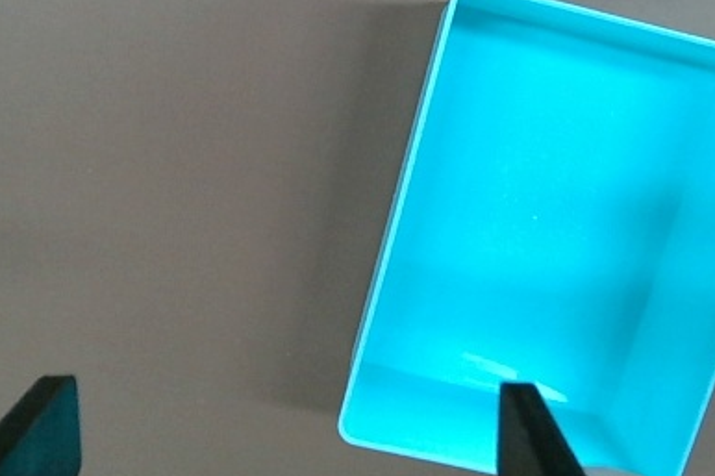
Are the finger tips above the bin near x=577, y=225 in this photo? no
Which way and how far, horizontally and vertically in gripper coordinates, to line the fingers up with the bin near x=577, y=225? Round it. 20 centimetres to the right and 6 centimetres down
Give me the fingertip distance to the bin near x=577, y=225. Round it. around 45 centimetres
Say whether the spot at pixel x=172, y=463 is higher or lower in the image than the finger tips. lower
